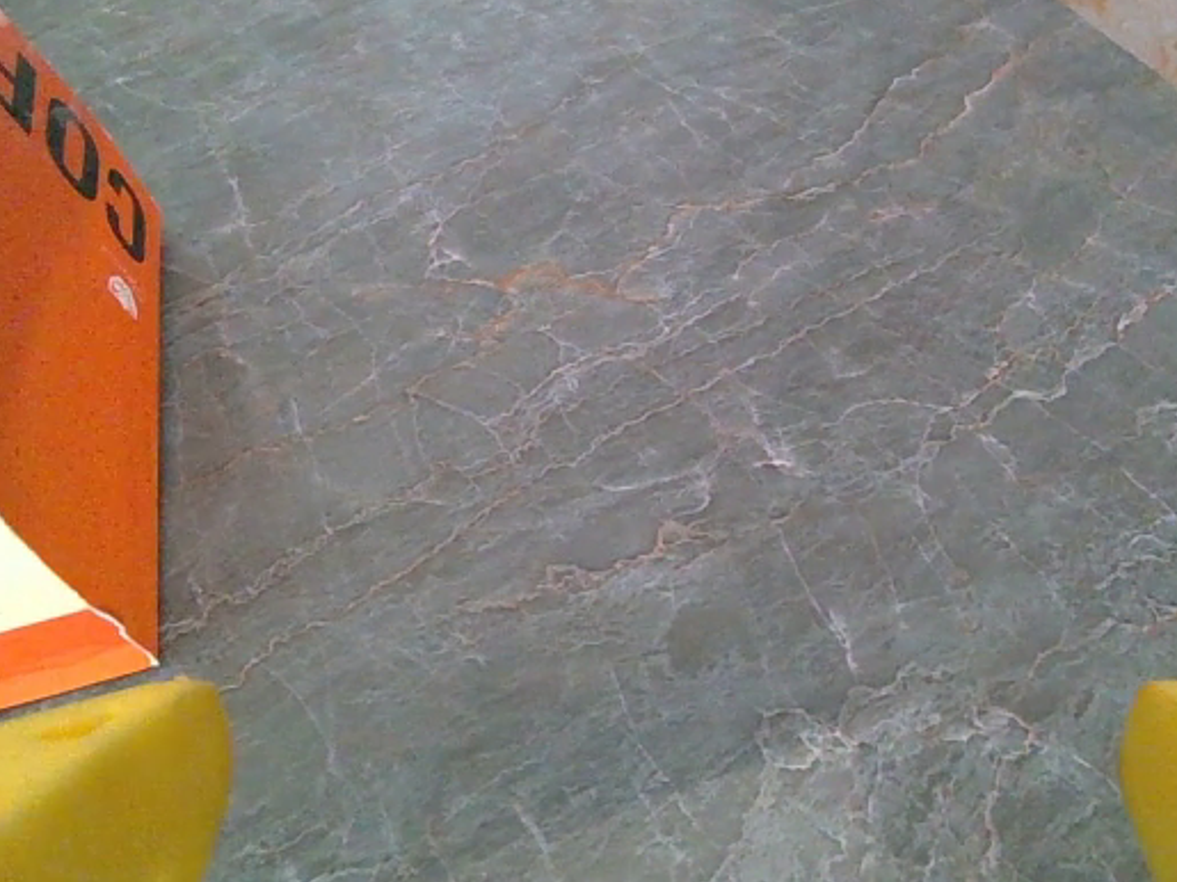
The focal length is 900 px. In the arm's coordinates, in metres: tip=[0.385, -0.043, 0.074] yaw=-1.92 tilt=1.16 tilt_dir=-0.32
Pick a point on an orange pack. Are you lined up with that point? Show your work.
Orange pack: at (46, 225)
Spot straight below the gripper: (696, 865)
Gap right in the image: about -0.122 m
Gap up in the image: about 0.102 m
Image right, in the arm's axes = (cos(yaw), sin(yaw)) = (cos(-1.92), sin(-1.92)) = (-0.342, -0.940)
Image up, in the arm's axes = (-sin(yaw), cos(yaw)) = (0.940, -0.342)
Move = gap right * image right + gap up * image up = -0.122 * (-0.342, -0.940) + 0.102 * (0.940, -0.342) = (0.138, 0.080) m
Goal = tip + move = (0.385, -0.043) + (0.138, 0.080) = (0.523, 0.037) m
Length of the move = sqrt(0.138^2 + 0.080^2) = 0.160 m
Lined up (within 0.02 m)? 0.160 >= 0.02, so no
